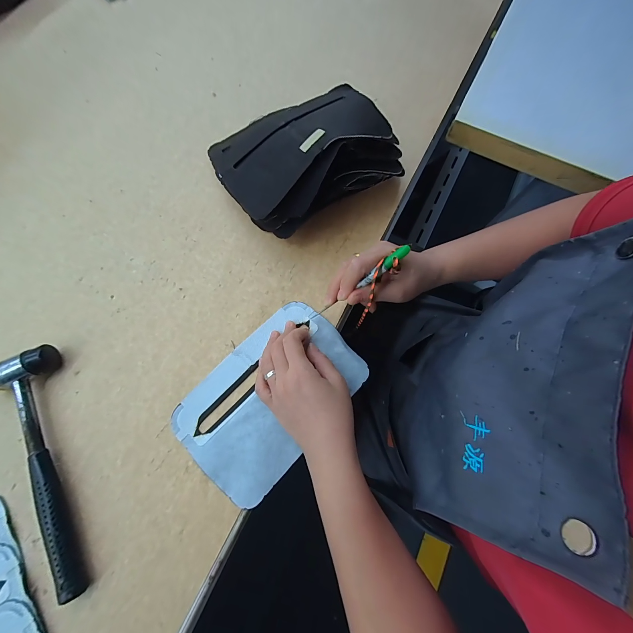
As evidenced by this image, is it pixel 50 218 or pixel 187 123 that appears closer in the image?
pixel 50 218

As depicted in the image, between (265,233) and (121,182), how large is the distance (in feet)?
0.692

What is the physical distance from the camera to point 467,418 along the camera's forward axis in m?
0.210

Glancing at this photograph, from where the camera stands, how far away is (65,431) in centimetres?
29.0

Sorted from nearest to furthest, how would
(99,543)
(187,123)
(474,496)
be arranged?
(474,496), (99,543), (187,123)

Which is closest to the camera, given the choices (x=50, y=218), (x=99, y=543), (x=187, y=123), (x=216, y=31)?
(x=99, y=543)

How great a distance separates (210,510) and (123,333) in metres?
0.215

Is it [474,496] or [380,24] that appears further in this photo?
[380,24]

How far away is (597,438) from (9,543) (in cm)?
47.4

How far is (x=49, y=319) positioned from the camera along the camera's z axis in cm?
32.0

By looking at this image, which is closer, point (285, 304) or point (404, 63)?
point (285, 304)

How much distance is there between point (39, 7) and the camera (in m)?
0.447

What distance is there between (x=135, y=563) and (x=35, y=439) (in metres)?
0.156

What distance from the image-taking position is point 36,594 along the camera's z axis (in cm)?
24.8

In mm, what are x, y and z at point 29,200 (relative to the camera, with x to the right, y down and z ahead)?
(-377, -153, 359)

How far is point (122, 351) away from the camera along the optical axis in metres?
0.312

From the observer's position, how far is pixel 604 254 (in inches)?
7.74

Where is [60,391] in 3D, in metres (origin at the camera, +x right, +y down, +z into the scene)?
(-0.281, 0.082, 0.299)

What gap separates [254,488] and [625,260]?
1.152 ft

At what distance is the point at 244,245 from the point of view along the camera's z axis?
1.143 ft

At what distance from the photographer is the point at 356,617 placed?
21.0 cm

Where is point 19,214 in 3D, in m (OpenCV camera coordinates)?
(-0.384, -0.131, 0.353)

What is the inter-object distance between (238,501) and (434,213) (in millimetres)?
1209
